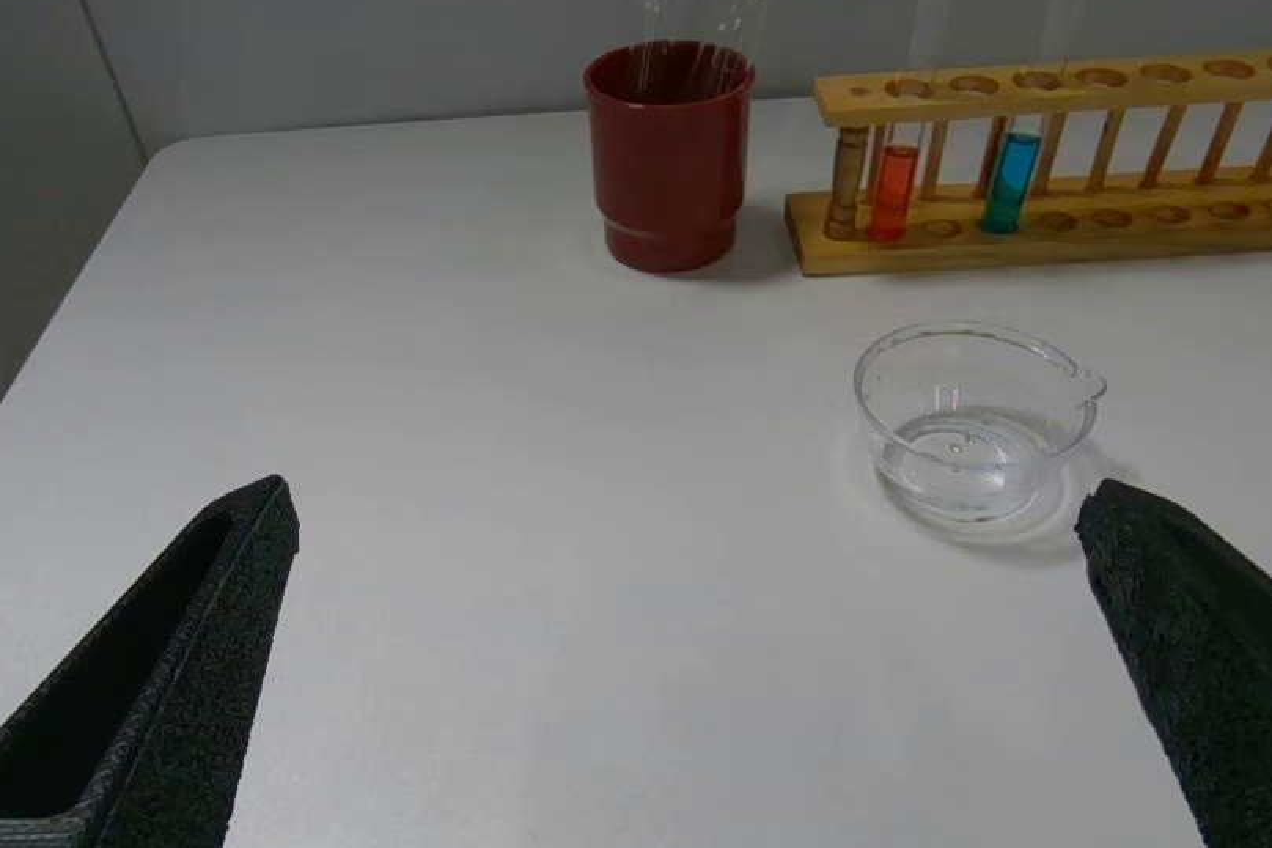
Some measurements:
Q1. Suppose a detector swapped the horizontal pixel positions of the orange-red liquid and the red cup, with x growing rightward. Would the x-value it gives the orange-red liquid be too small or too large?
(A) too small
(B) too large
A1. A

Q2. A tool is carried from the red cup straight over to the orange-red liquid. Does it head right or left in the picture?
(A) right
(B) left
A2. A

